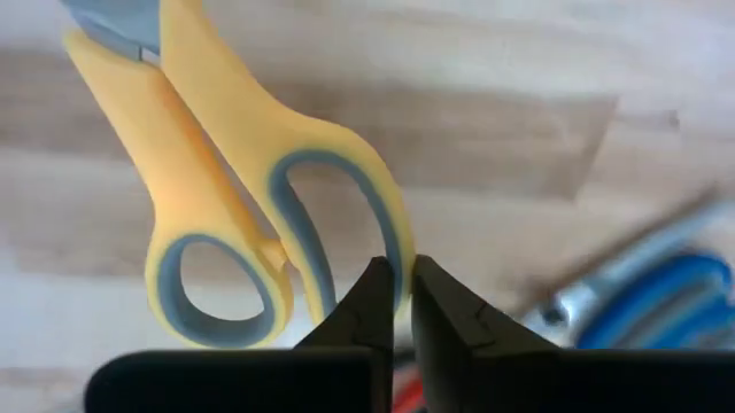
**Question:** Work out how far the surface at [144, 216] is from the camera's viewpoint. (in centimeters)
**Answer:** Approx. 11.7 cm

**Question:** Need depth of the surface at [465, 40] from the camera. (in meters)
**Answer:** Approx. 0.108 m

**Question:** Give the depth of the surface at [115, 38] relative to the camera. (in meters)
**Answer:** Approx. 0.087 m

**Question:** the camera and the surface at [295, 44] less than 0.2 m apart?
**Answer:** Yes

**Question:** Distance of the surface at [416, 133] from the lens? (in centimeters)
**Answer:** Approx. 11.8 cm

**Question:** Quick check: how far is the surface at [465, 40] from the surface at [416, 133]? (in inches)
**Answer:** Approx. 1.2 in

